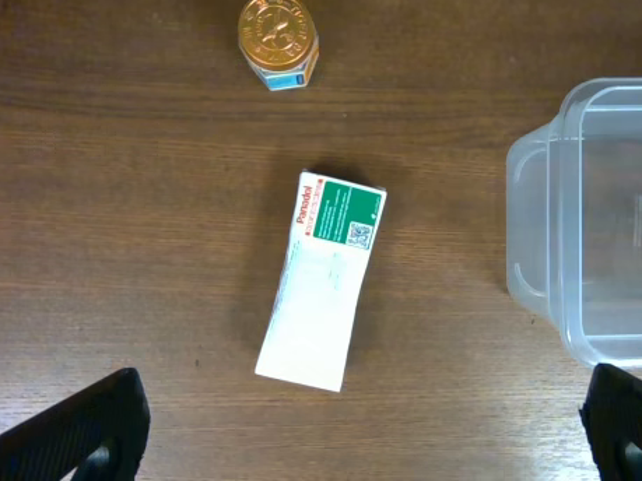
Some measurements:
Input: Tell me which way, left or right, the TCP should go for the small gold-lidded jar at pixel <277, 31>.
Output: left
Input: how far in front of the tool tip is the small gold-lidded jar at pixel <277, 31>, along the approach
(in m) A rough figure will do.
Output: around 0.19 meters
